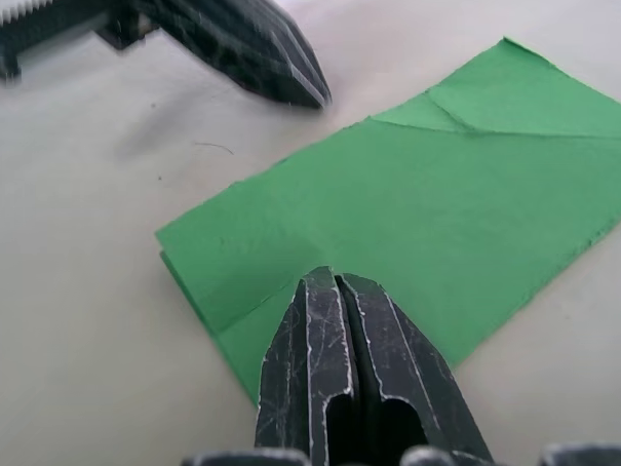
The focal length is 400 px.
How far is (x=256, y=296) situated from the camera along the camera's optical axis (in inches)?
4.59

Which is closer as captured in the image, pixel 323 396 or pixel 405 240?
pixel 323 396

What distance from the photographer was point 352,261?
12.0 centimetres

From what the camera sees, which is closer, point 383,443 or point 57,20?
point 383,443

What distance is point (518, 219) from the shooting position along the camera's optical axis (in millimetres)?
126

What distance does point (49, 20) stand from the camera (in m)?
0.131

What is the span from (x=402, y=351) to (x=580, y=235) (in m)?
0.090

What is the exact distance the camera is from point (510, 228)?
12.4 cm

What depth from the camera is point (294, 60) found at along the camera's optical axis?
13.9 centimetres

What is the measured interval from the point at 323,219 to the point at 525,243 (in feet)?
0.203

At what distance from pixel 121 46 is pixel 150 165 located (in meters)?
0.046

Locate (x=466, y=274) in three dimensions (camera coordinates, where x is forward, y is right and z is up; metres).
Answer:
(0.116, 0.045, -0.012)

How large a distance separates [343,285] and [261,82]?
0.307ft

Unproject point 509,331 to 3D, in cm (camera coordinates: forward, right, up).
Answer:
(10.7, 5.4, -2.6)

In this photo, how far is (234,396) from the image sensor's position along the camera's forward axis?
105 mm

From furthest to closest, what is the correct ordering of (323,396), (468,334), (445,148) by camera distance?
(445,148)
(468,334)
(323,396)

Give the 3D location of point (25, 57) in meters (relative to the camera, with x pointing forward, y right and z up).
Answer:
(0.129, -0.093, 0.057)

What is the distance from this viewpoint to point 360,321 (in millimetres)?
70

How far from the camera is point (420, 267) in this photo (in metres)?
0.118

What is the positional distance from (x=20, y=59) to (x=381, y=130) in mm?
125

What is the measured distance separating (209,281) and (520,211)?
100mm

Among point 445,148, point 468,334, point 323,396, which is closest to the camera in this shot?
point 323,396

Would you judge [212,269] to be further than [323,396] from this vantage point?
Yes
